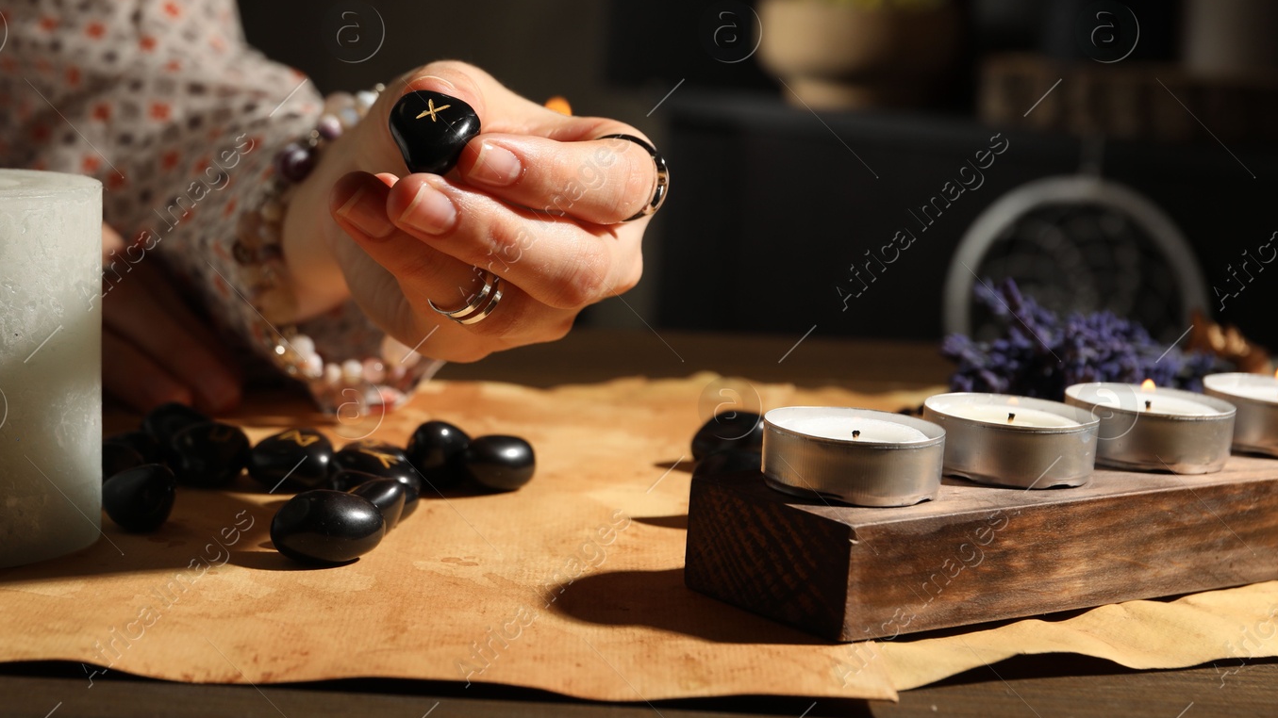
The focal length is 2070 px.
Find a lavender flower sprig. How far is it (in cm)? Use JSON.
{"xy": [1066, 352], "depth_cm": 51.3}
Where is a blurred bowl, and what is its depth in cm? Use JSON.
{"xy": [854, 49], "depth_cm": 118.5}
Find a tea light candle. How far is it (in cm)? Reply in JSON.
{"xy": [851, 455], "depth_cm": 42.8}
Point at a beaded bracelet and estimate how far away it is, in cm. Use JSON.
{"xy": [272, 274], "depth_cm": 56.7}
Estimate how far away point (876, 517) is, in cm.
42.4
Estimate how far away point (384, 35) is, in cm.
163.3
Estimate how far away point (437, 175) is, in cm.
45.8
